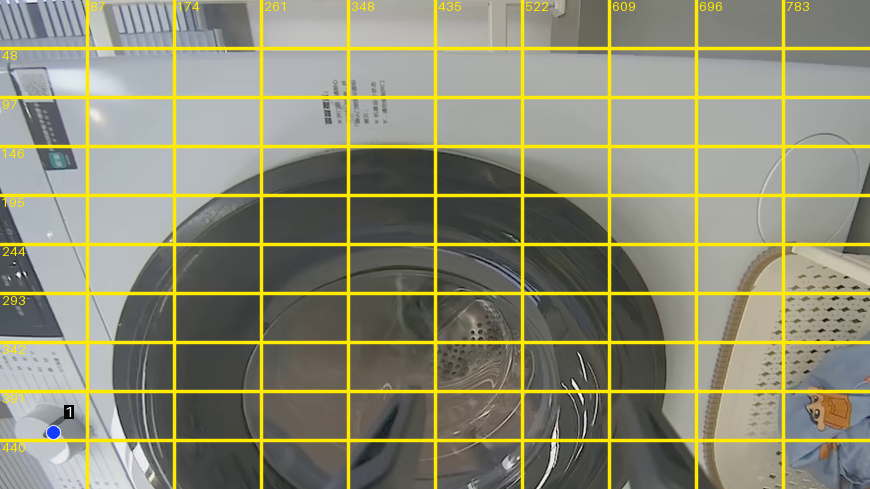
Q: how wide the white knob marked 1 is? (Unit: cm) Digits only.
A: 5.3
